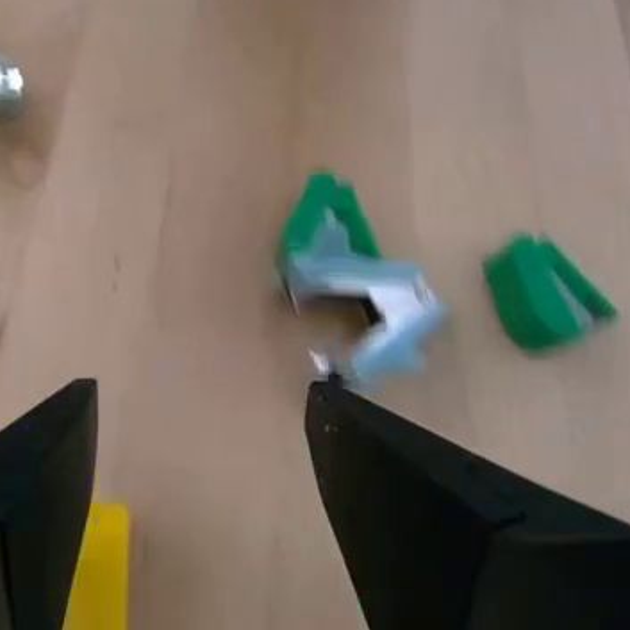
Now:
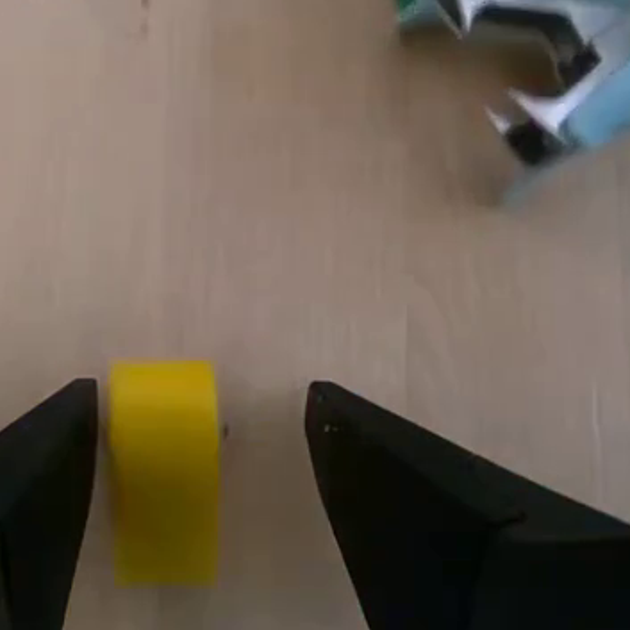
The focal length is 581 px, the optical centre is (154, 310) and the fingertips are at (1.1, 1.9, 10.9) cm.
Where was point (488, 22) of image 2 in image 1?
[322, 299]
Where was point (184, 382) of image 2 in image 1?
[111, 513]
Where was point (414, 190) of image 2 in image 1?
[280, 395]
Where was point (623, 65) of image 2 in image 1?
[399, 331]
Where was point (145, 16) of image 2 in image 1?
[116, 277]
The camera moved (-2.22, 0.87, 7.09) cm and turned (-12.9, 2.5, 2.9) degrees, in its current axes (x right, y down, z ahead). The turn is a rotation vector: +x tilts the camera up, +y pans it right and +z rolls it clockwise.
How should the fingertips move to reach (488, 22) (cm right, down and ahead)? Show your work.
In image 1: (322, 299)
Lens distortion: small
With the camera's turn undone = (322, 299) rotated by (12.9, -2.5, -2.9) degrees = (295, 158)
Shift in x = 295 - 488 = -193 px
Pixels from centre = 295 - 154 = 141 px
Depth = (focal length * move right - pixels from centre * move ahead) / shift = (581 * (-2.22) - 141 * 7.09) / (-193) = (-1289.82 - 999.69) / (-193) = -2289.51 / (-193) = 11.9 cm
Right of the camera = (x - centre x) * depth / focal length = (488 - 154) * 11.9 / 581 = 6.8 cm
Down from the camera = (y - centre y) * depth / focal length = (22 - 310) * 11.9 / 581 = -5.9 cm
Offset = (right, down, depth) - fingertips = (6.8, -5.9, 11.9) - (1.1, 1.9, 10.9) = (5.7, -7.8, 1.0) cm
Would closing now pinch that exact spot? no
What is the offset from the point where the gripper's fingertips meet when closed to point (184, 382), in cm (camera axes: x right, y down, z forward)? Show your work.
In image 1: (111, 513)
Lens distortion: small
With the camera's turn undone = (111, 513) rotated by (12.9, -2.5, -2.9) degrees = (95, 378)
Shift in x = 95 - 184 = -89 px
Pixels from centre = 95 - 154 = -59 px
Depth = (focal length * move right - pixels from centre * move ahead) / shift = (581 * (-2.22) - (-59) * 7.09) / (-89) = (-1289.82 - (-418.31)) / (-89) = -871.51 / (-89) = 9.8 cm
Right of the camera = (x - centre x) * depth / focal length = (184 - 154) * 9.8 / 581 = 0.5 cm
Down from the camera = (y - centre y) * depth / focal length = (382 - 310) * 9.8 / 581 = 1.2 cm
Offset = (right, down, depth) - fingertips = (0.5, 1.2, 9.8) - (1.1, 1.9, 10.9) = (-0.6, -0.7, -1.1) cm
Would closing now pinch that exact spot? yes
